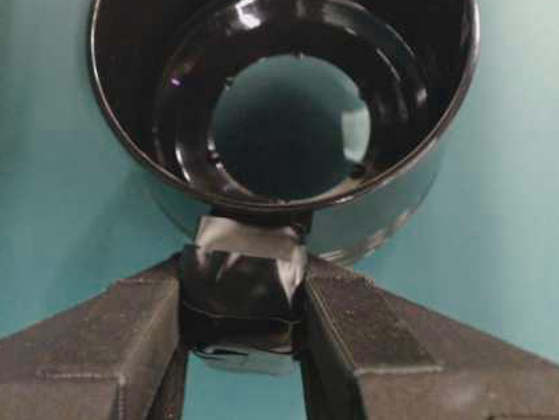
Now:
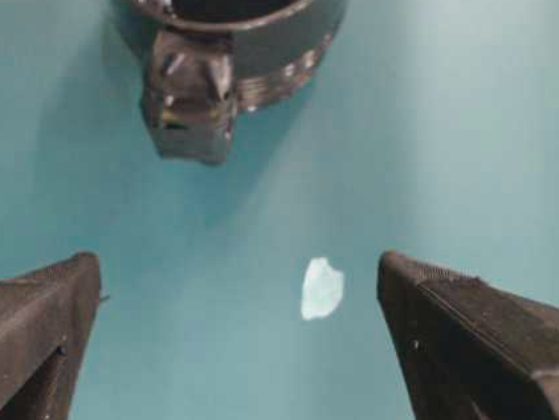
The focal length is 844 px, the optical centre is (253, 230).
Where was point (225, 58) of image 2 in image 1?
[295, 253]
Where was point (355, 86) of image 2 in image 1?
[453, 236]
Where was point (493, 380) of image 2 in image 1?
on the gripper
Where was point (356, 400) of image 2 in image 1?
out of view
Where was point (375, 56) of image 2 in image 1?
[477, 195]
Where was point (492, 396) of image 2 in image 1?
on the gripper
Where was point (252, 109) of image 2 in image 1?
hidden
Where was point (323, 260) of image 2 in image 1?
out of view
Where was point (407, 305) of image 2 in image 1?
on the gripper
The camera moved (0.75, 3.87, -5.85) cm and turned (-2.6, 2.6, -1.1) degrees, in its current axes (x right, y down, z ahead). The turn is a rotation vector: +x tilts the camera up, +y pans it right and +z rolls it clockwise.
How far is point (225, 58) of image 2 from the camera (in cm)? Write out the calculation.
In image 1: (295, 253)
Lens distortion: small
Corrected for the turn = (295, 253) rotated by (2.6, -2.6, 1.1) degrees = (257, 215)
Disparity in y = 215 − 58 = 157 px
Pixels from centre = 215 − 230 = -15 px
Depth = (focal length × move down − pixels from centre × move ahead) / disparity = (844 × 3.87 − (-15) × (-5.85)) / 157 = (3266.28 − 87.75) / 157 = 3178.53 / 157 = 20.2 cm
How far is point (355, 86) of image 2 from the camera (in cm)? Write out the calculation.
In image 1: (453, 236)
Lens distortion: small
Corrected for the turn = (453, 236) rotated by (2.6, -2.6, 1.1) degrees = (413, 201)
Disparity in y = 201 − 86 = 115 px
Pixels from centre = 201 − 230 = -29 px
Depth = (focal length × move down − pixels from centre × move ahead) / disparity = (844 × 3.87 − (-29) × (-5.85)) / 115 = (3266.28 − 169.65) / 115 = 3096.63 / 115 = 26.9 cm
